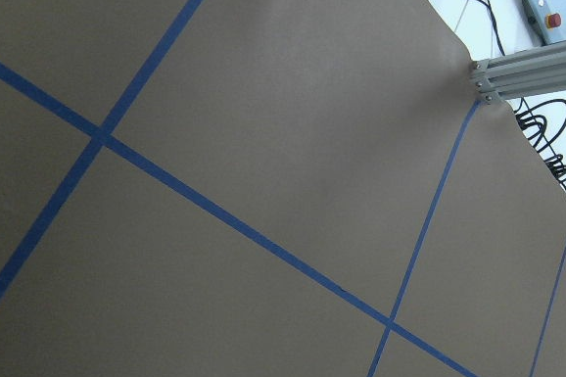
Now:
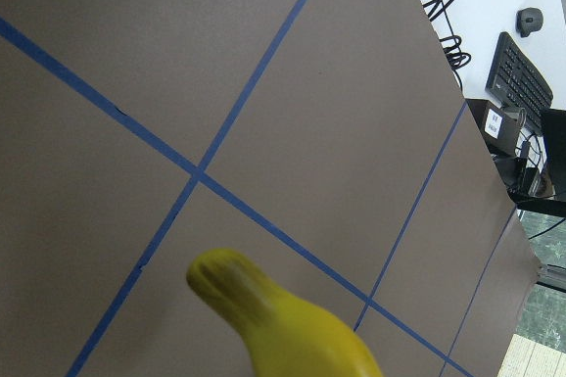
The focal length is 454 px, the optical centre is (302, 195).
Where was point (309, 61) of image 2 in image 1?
[455, 216]
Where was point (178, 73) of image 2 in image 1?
[374, 252]
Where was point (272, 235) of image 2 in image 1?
[442, 362]
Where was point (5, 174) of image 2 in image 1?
[282, 351]
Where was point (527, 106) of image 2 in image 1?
out of view
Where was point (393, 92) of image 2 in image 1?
[518, 220]
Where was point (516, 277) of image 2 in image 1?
out of view
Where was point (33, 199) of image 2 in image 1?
[297, 366]
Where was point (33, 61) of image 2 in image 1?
[296, 269]
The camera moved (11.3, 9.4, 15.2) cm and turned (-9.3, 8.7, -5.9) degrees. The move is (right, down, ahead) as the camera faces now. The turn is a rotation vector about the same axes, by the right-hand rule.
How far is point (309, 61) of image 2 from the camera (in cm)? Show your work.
Same point in image 1: (455, 216)
Lens distortion: small
Corrected for the turn = (455, 216) rotated by (9.3, -8.7, 5.9) degrees = (383, 154)
Parallax in y = 154 - 61 = 93 px
Pixels from centre = 154 - 195 = -41 px
Depth = (focal length · move down - pixels from centre · move ahead) / parallax = (454 · 9.4 - (-41) · 15.2) / 93 = (4267.6 - (-623.2)) / 93 = 4890.8 / 93 = 52.6 cm
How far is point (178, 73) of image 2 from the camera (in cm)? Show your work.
Same point in image 1: (374, 252)
Lens distortion: small
Corrected for the turn = (374, 252) rotated by (9.3, -8.7, 5.9) degrees = (302, 181)
Parallax in x = 302 - 178 = 124 px
Pixels from centre = 302 - 302 = 0 px
Depth = (focal length · move right - pixels from centre · move ahead) / parallax = (454 · 11.3 - 0 · 15.2) / 124 = (5130.2 - 0) / 124 = 5130.2 / 124 = 41.4 cm
